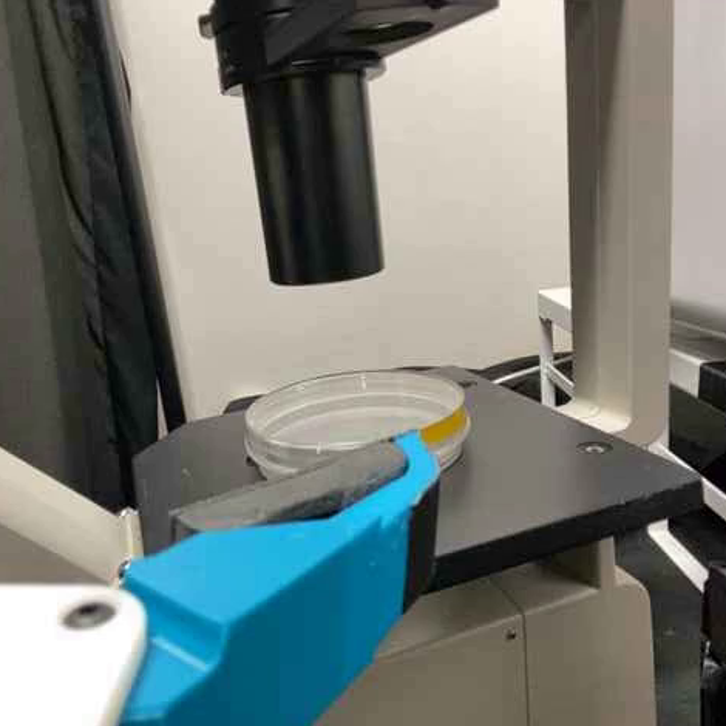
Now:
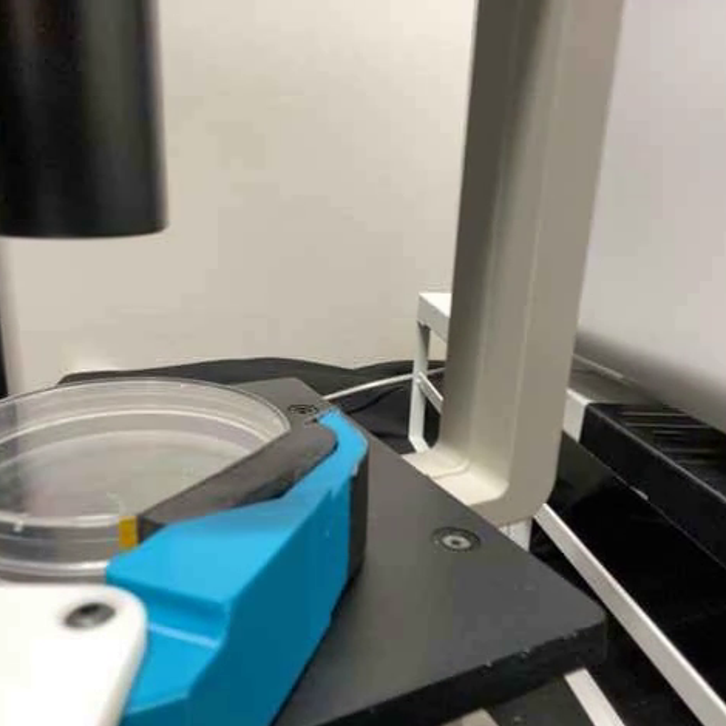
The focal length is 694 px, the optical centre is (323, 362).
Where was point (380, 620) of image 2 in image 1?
[548, 489]
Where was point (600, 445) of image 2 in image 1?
[715, 396]
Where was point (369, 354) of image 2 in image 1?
[494, 354]
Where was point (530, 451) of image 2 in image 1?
[646, 392]
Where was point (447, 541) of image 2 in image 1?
[588, 449]
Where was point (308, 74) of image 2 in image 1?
[413, 110]
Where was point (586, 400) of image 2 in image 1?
[700, 361]
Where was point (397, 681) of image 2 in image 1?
[564, 513]
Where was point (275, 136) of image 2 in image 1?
[390, 169]
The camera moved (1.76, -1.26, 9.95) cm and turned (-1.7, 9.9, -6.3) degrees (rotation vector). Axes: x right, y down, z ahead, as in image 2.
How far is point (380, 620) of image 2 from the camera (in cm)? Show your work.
Same point in image 1: (548, 489)
Lens distortion: small
Without the rotation = (548, 489) rotated by (1.7, -9.9, 6.3) degrees = (407, 480)
Shift in y = 480 - 620 = -140 px
Pixels from centre = 480 - 362 = 118 px
Depth = (focal length * move down - pixels from centre * move ahead) / shift = (694 * (-1.26) - 118 * 9.95) / (-140) = (-874.44 - 1174.1) / (-140) = -2048.54 / (-140) = 14.6 cm
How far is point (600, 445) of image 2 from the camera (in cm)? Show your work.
Same point in image 1: (715, 396)
Lens distortion: small
Without the rotation = (715, 396) rotated by (1.7, -9.9, 6.3) degrees = (565, 407)
Shift in y = 407 - 445 = -38 px
Pixels from centre = 407 - 362 = 45 px
Depth = (focal length * move down - pixels from centre * move ahead) / shift = (694 * (-1.26) - 45 * 9.95) / (-38) = (-874.44 - 447.75) / (-38) = -1322.19 / (-38) = 34.8 cm
